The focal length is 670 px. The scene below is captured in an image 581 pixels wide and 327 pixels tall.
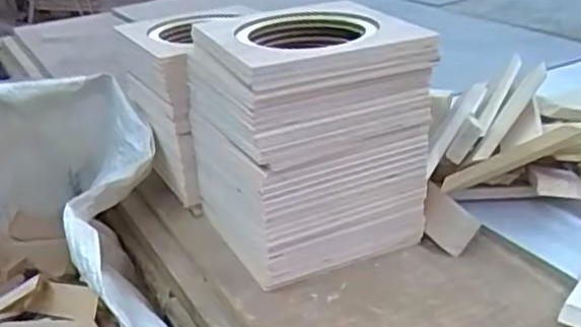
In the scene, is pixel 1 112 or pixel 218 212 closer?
pixel 218 212

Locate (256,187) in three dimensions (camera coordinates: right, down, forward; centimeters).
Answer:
(-2.2, 1.5, 41.4)

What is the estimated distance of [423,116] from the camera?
44.2 centimetres

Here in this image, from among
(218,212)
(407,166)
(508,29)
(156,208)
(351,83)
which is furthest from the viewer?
(508,29)

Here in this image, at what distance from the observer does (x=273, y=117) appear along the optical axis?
39.2 centimetres

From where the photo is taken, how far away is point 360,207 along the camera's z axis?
0.45 m

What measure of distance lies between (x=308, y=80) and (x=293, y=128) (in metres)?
0.03

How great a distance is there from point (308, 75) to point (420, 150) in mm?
108

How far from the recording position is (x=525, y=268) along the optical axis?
0.45 metres

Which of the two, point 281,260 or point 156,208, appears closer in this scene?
point 281,260

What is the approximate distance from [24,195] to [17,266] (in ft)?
0.25

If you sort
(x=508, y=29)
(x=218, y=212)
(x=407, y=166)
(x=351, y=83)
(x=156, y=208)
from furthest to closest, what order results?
(x=508, y=29)
(x=156, y=208)
(x=218, y=212)
(x=407, y=166)
(x=351, y=83)

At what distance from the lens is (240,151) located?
1.425 ft

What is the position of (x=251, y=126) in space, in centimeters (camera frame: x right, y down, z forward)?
(-2.3, -2.2, 39.8)

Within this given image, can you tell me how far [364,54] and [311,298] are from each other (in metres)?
0.16

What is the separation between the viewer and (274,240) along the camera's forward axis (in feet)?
1.40

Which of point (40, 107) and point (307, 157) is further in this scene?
point (40, 107)

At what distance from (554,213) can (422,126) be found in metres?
0.13

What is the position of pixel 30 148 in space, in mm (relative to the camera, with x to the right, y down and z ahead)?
(-259, -15, 658)

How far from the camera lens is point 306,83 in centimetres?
39.1

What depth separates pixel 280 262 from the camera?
1.434 ft

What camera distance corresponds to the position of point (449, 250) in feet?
1.52

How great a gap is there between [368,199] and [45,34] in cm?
102.1
